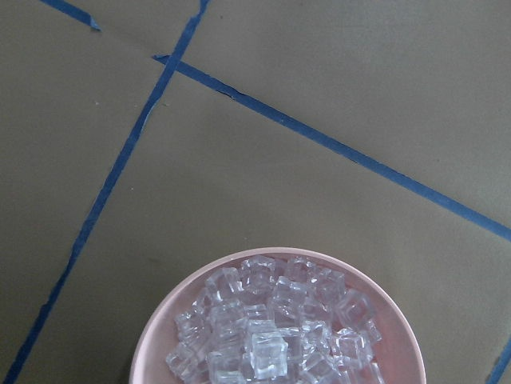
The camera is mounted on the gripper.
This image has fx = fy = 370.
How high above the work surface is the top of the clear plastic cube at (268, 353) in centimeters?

About 6.5cm

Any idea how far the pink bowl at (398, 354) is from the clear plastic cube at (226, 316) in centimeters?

About 13.3cm

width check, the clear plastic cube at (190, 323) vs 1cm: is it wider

Yes

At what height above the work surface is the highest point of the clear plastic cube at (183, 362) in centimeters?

About 5.1cm

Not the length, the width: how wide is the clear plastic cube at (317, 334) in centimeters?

About 2.0cm

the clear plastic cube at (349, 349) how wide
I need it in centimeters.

About 2.9cm

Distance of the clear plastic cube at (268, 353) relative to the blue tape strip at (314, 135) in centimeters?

About 19.3cm

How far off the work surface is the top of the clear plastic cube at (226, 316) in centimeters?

About 6.0cm

